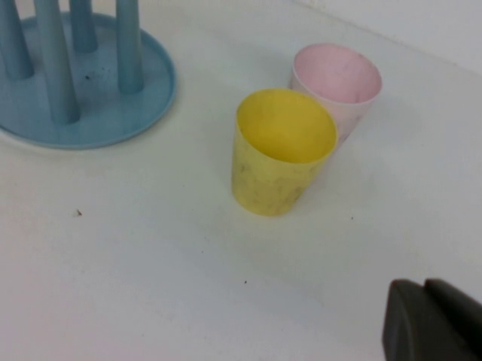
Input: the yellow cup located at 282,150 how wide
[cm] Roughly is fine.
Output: ~7 cm
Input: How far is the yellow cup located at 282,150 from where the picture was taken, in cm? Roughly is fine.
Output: ~39 cm
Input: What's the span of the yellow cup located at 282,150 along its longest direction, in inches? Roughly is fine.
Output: ~4 in
